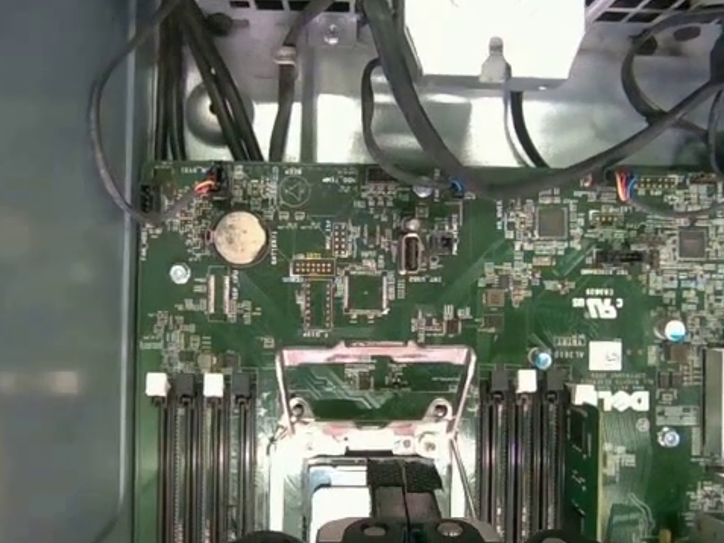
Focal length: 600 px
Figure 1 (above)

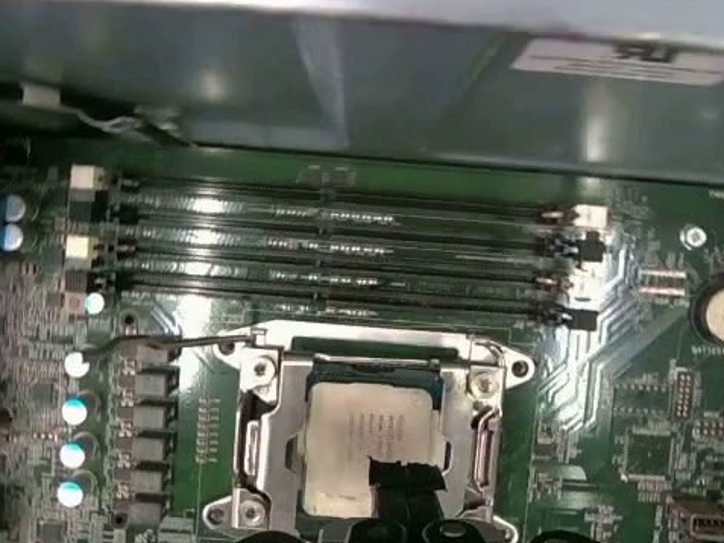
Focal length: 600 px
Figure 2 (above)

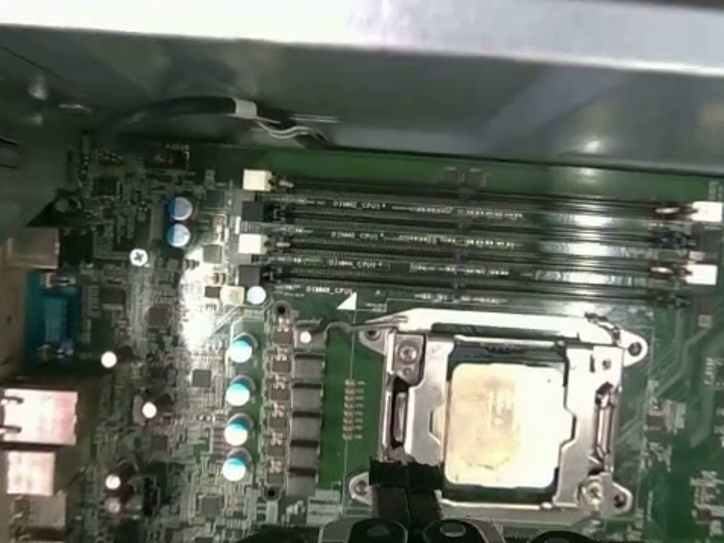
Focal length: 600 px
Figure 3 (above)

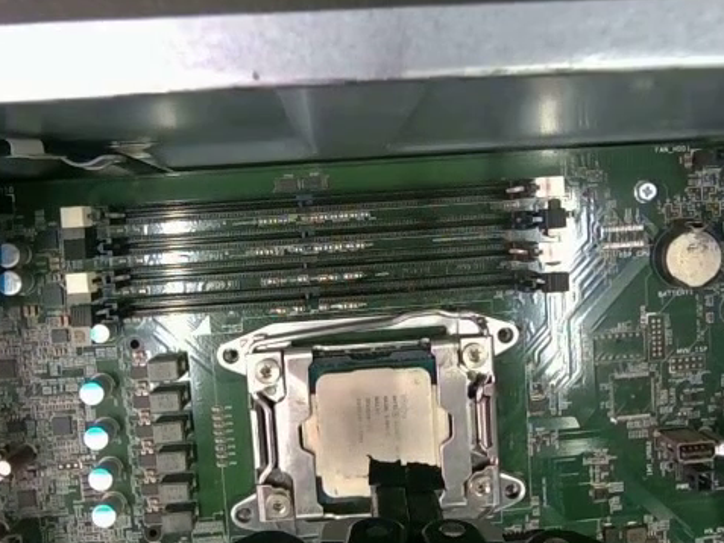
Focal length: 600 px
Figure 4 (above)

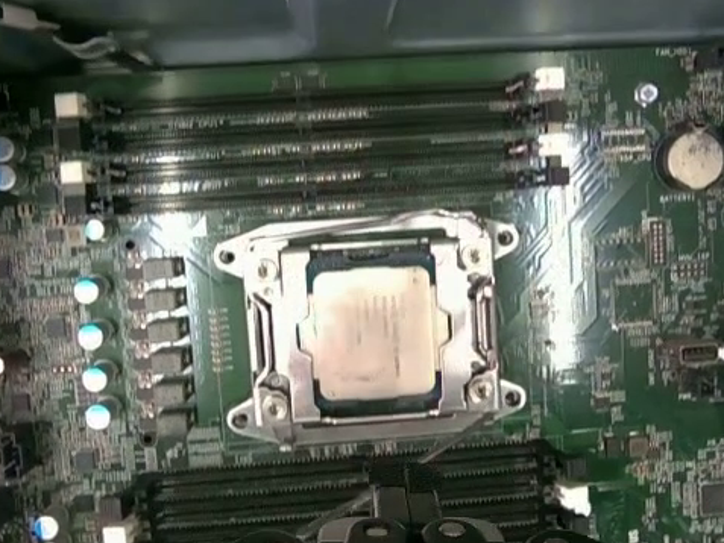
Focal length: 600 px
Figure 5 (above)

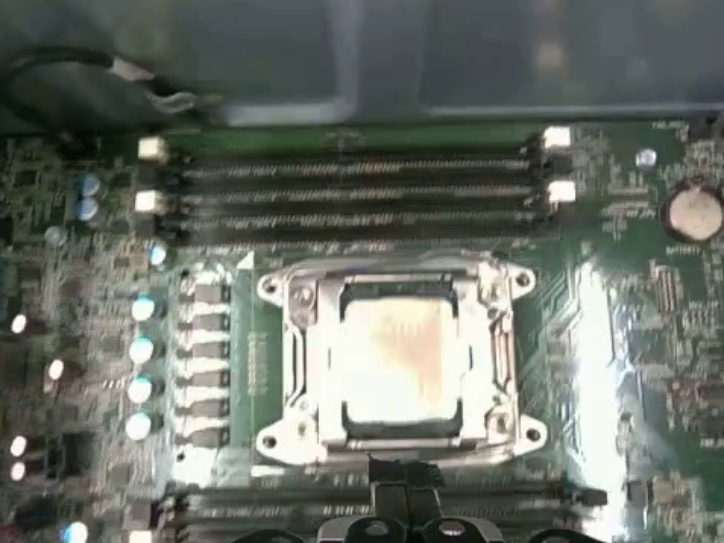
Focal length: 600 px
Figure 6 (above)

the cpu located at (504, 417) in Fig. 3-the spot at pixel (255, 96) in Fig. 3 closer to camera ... the spot at pixel (255, 96) in Fig. 3
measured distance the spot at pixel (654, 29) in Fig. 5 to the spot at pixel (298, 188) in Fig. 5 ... 5.1 in
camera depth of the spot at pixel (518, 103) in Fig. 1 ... 9.6 in
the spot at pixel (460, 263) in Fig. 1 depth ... 9.4 in
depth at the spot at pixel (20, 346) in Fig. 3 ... 7.8 in
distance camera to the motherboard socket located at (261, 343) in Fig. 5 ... 8.0 in
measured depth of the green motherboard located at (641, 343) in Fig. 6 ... 8.8 in
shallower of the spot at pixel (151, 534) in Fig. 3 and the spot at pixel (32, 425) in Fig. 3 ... the spot at pixel (32, 425) in Fig. 3
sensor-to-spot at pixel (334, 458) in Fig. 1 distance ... 9.1 in
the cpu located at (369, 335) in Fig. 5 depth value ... 7.9 in
